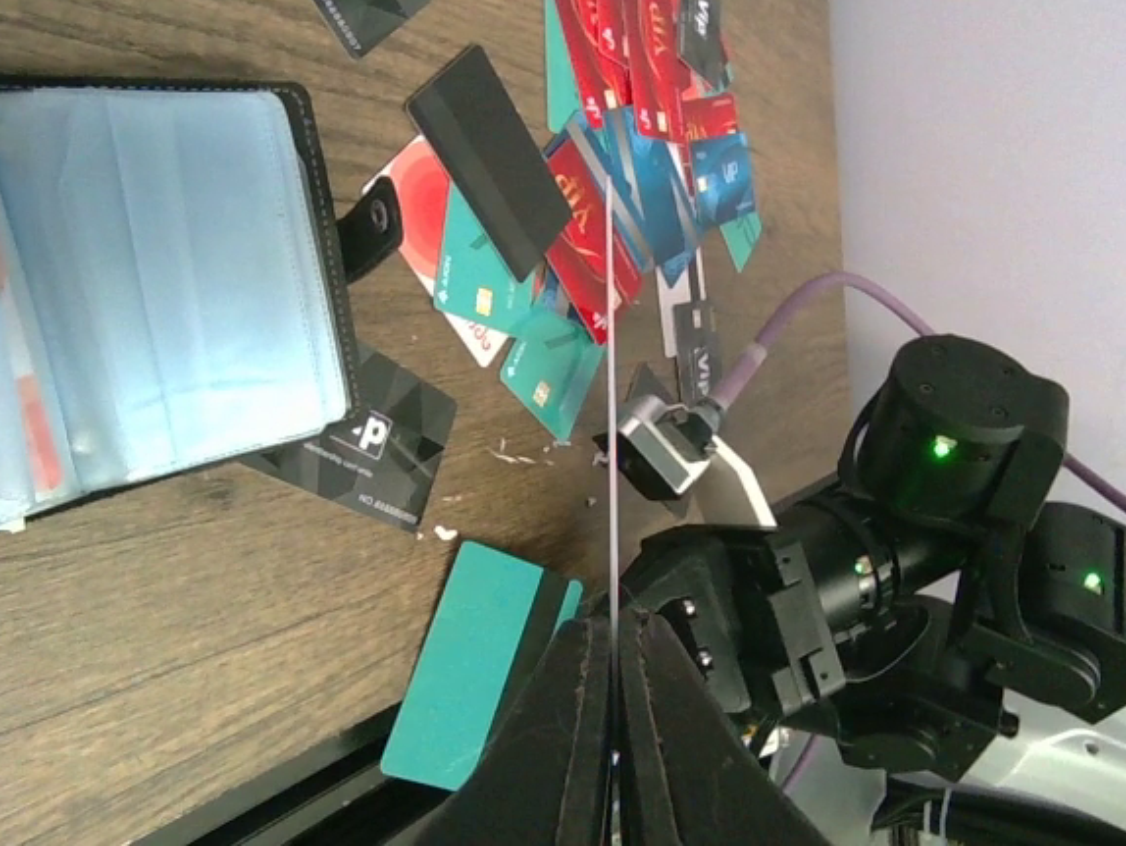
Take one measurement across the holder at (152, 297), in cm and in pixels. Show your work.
True size ~ 10.2 cm
Edges: (187, 81), (187, 470)
Size in the image = 470 - 81 = 389 px
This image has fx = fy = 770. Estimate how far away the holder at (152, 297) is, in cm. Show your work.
Depth = focal length * true size / size in the image = 770 * 10.2 / 389 = 20.2 cm
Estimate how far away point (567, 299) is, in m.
0.359
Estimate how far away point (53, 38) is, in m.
0.190
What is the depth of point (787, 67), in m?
0.595
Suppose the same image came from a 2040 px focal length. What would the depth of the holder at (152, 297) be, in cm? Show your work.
Depth = focal length * true size / size in the image = 2040 * 10.2 / 389 = 53.5 cm
